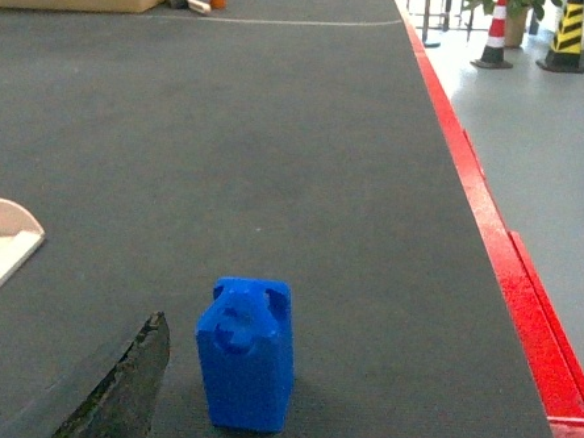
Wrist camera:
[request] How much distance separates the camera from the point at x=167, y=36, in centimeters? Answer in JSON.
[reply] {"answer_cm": 125.2}
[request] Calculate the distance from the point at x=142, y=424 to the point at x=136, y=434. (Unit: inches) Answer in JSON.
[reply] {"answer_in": 0.1}
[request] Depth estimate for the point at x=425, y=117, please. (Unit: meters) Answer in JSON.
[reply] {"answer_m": 0.796}
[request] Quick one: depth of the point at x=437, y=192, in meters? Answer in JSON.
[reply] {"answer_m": 0.587}
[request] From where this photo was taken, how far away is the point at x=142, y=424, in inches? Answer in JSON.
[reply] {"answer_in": 3.7}
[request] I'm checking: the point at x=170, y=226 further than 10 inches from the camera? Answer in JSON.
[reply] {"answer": true}
